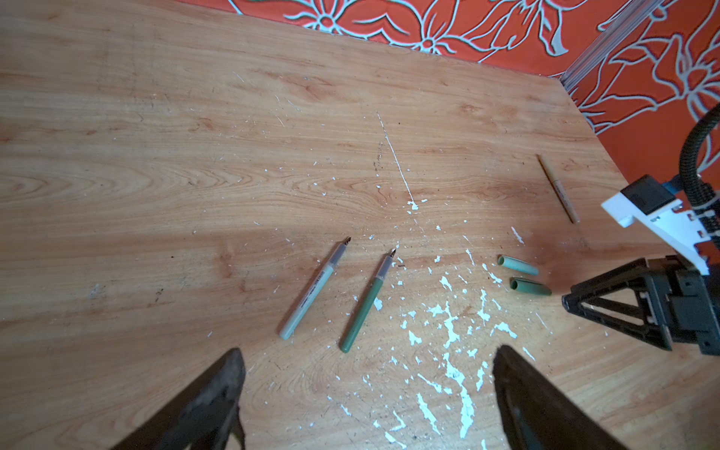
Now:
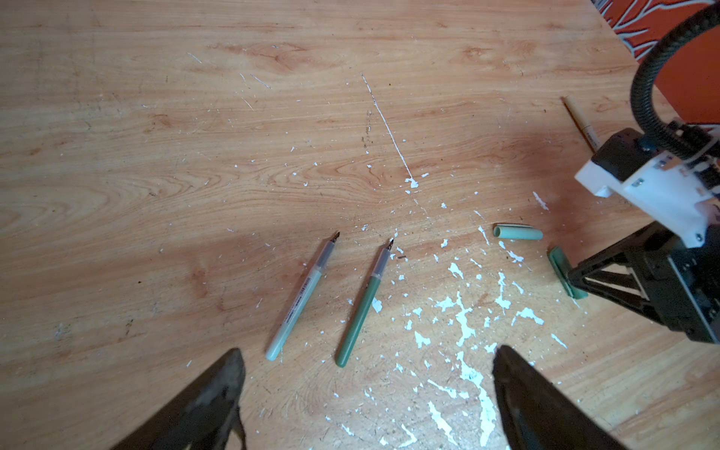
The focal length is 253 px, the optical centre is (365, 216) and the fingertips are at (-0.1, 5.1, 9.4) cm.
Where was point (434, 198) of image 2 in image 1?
[431, 221]
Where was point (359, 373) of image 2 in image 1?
[359, 360]
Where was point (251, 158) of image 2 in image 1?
[279, 165]
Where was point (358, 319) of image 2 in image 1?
[361, 314]
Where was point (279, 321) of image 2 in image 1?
[293, 306]
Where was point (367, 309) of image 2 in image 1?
[369, 306]
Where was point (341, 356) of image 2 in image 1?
[344, 344]
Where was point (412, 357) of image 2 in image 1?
[405, 353]
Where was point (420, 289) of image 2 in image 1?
[415, 295]
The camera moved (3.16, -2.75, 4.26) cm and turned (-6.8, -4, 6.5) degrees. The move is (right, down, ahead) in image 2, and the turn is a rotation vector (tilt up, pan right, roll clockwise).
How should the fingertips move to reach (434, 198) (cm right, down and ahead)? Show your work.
Same point in image 1: (431, 221)
Lens distortion: small, but non-square pixels can throw off triangulation
Estimated depth ≈ 30.8 cm
Right of the camera ≈ 8.4 cm
Down from the camera ≈ -2.0 cm
From the fingertips = (right, down, depth) - fingertips = (8.4, -2.0, 30.8) - (-0.1, 5.1, 9.4) = (8.5, -7.1, 21.4) cm
Would the fingertips close on that exact spot? no
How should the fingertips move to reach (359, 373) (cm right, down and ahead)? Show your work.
Same point in image 1: (359, 360)
Lens distortion: small
Without the rotation = (359, 360) rotated by (6.8, 4, -6.5) degrees = (390, 322)
Shift in y = 322 - 373 = -51 px
Pixels from centre = 322 - 216 = 106 px
Depth = (focal length · move down - pixels from centre · move ahead) / shift = (253 · (-2.75) - 106 · 4.26) / (-51) = (-695.75 - 451.56) / (-51) = -1147.31 / (-51) = 22.5 cm
Right of the camera ≈ -0.6 cm
Down from the camera ≈ 13.1 cm
From the fingertips = (right, down, depth) - fingertips = (-0.6, 13.1, 22.5) - (-0.1, 5.1, 9.4) = (-0.5, 8.0, 13.1) cm
Would the fingertips close on that exact spot? no
